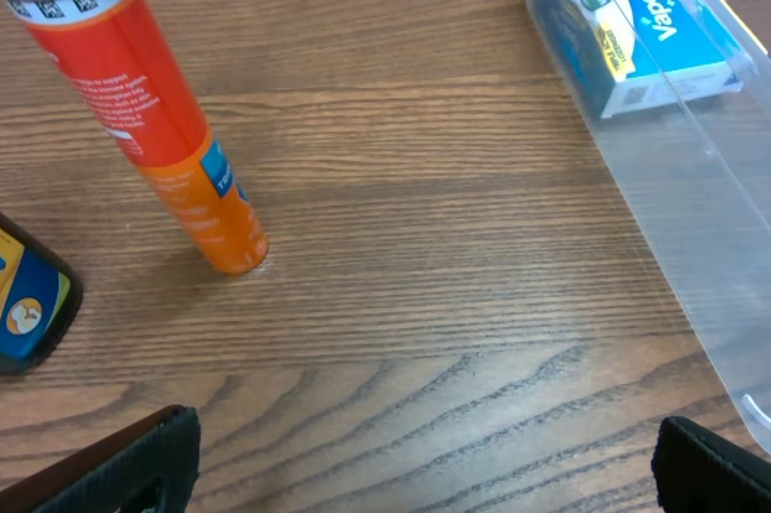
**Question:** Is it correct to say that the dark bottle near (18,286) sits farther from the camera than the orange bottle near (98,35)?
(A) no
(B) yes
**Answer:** B

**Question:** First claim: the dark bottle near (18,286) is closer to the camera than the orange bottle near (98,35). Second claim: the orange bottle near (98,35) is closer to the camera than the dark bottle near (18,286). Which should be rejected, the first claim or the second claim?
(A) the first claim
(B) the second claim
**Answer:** A

